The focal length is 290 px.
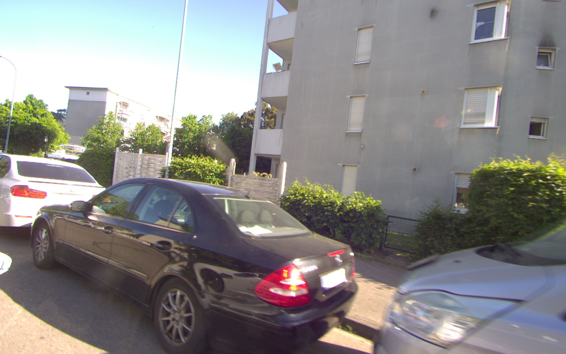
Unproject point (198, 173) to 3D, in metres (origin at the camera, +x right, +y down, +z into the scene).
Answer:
(-2.76, -0.34, 9.33)

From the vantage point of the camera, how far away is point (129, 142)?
57.9 metres

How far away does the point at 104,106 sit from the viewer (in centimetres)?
6190

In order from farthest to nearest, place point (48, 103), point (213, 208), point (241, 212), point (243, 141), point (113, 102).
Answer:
point (113, 102), point (48, 103), point (243, 141), point (241, 212), point (213, 208)

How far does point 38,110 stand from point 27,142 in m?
3.20

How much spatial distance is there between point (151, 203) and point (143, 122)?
65.0 meters

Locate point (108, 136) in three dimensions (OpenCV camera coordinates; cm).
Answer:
(-3414, -899, 5657)

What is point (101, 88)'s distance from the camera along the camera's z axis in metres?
61.4

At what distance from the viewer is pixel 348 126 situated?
12.0 meters

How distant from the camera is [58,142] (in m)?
29.8

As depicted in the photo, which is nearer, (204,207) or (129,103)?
(204,207)

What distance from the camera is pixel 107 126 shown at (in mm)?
57978

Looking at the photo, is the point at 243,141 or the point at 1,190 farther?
the point at 243,141

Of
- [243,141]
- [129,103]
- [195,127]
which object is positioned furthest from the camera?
[129,103]

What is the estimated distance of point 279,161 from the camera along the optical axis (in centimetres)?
1616

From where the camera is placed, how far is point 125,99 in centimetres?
6660

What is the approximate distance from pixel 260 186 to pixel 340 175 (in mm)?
4657

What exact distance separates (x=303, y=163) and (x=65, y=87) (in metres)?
73.4

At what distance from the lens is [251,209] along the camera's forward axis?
2.92 metres

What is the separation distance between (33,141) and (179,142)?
58.1 ft

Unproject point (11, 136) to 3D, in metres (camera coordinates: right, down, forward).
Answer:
(-25.05, -4.28, 26.73)

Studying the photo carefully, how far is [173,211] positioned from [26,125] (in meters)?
31.6

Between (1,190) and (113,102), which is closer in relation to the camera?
(1,190)
